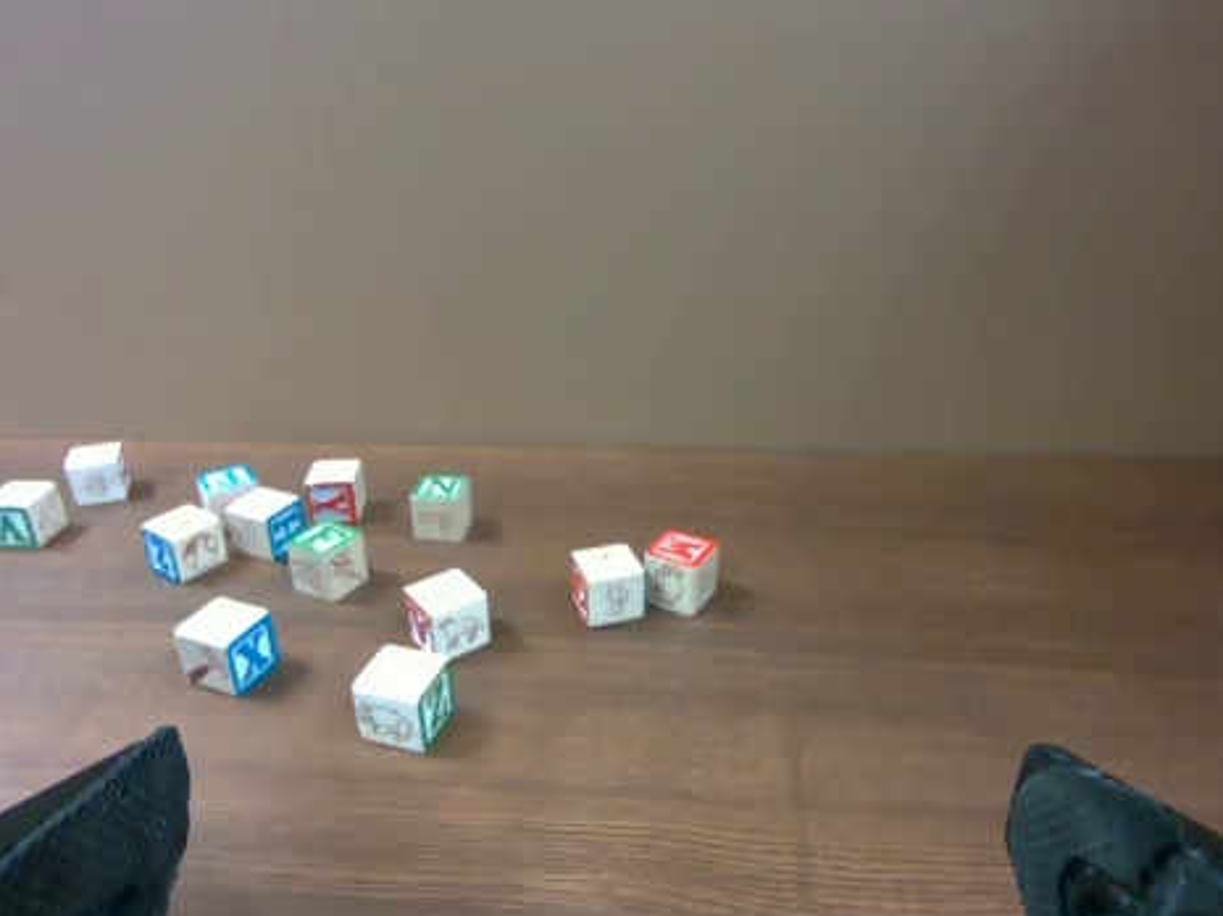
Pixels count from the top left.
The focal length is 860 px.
closest between the ball cube at (19, 511) and the pale cube at (611, 590)	The pale cube.
grip width for the pale cube at (611, 590)	3.4 centimeters.
the ball cube at (19, 511) to the pale cube at (611, 590) dist	35.1 centimeters.
